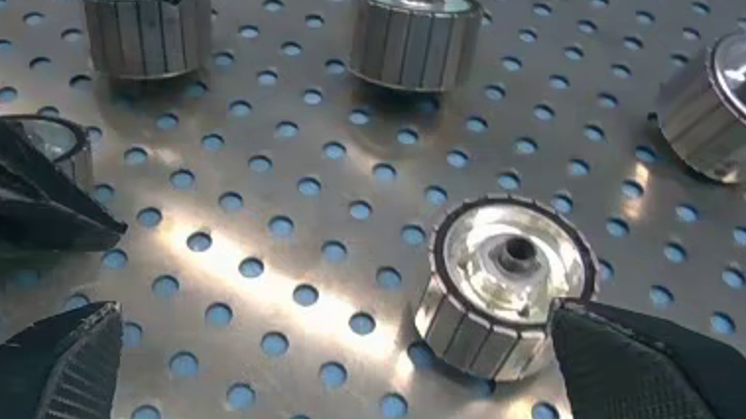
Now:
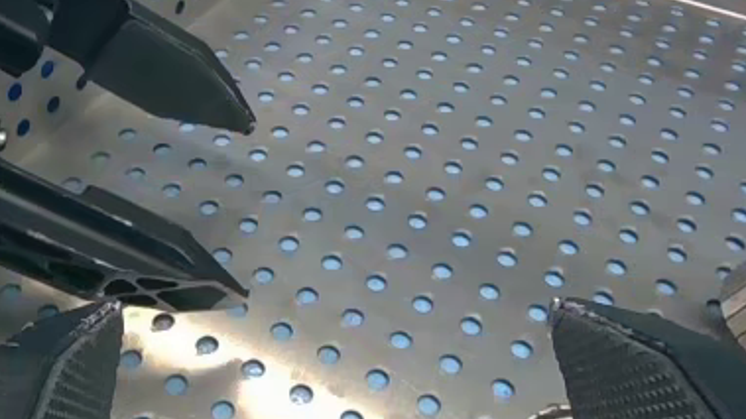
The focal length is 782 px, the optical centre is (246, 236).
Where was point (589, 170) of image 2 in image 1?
out of view
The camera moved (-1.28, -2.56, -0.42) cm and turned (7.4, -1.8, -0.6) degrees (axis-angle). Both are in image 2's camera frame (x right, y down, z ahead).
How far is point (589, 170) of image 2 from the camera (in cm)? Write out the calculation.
Same point in image 1: out of view, so can't triangulate
Estimated depth ~ 28.0 cm
